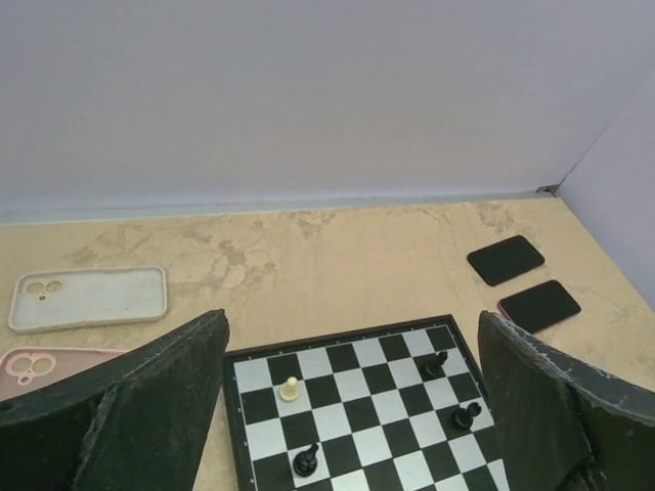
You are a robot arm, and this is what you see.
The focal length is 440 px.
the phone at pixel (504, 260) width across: 6.9cm
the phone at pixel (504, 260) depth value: 75.8cm
